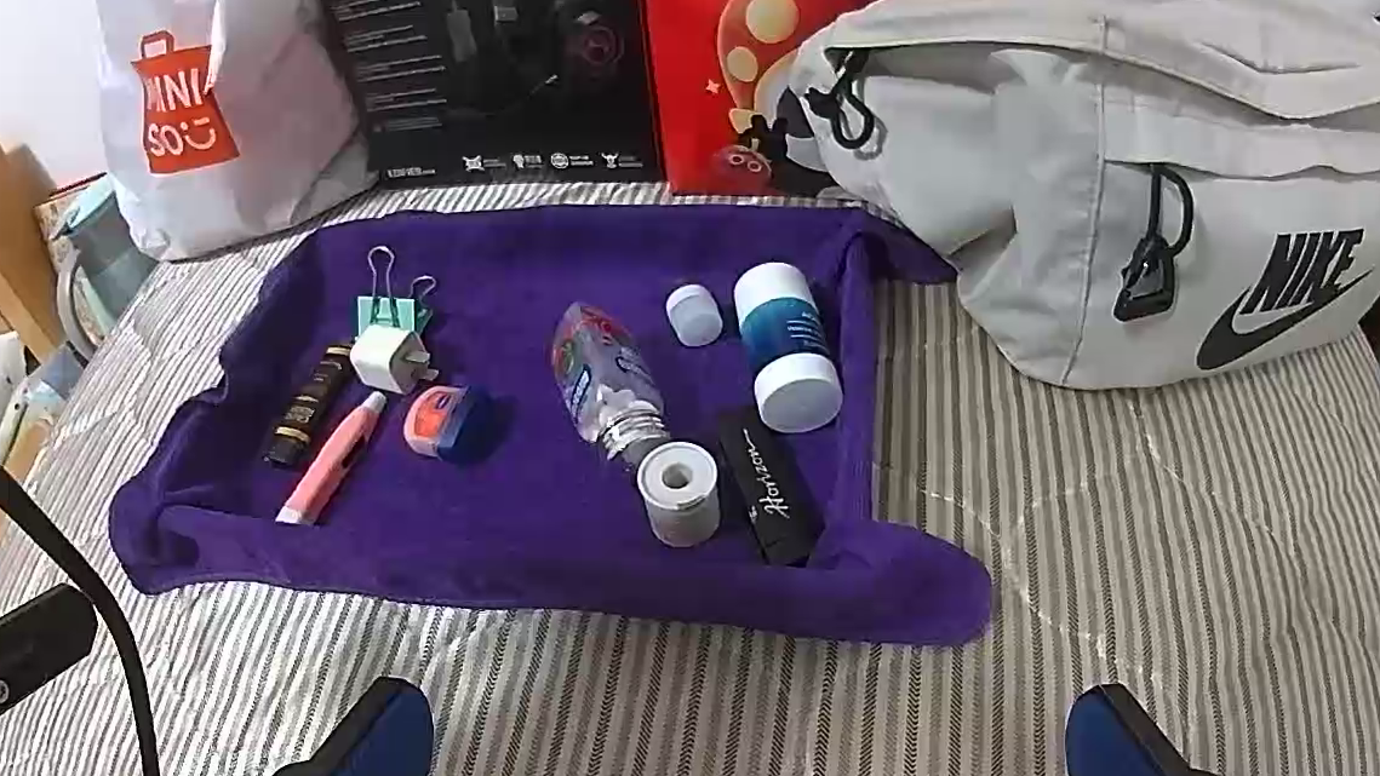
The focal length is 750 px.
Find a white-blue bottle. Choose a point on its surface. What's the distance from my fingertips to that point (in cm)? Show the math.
Where the fingertips would meet: pixel (757, 675), depth: about 12.9 cm
White-blue bottle: pixel (788, 345), depth: about 30.6 cm
Ahead = object depth - fingertip depth = 30.6 - 12.9 = 17.7 cm
Right of the fingertips: about 1.4 cm
Down from the fingertips: about -8.8 cm
Straight-line distance = sqrt(ahead^2 + right^2 + down^2) = sqrt(17.7^2 + 1.4^2 + (-8.8)^2) = 19.8 cm
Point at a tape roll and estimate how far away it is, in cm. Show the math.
Location: (679, 490)
Edge pixels: (641, 496), (716, 493)
Size in the image = sqrt((716 - 641)^2 + (496 - 493)^2) = 75 px
Physical size: about 2.8 cm
Depth = focal length * physical size / size in the image = 750 * 2.8 / 75 = 28.0 cm
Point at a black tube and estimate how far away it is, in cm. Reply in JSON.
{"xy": [773, 484], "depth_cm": 29.5}
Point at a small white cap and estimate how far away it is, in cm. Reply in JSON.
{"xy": [694, 315], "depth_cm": 34.3}
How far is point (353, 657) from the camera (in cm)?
27.3
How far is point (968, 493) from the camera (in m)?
0.310
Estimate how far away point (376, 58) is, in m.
0.377
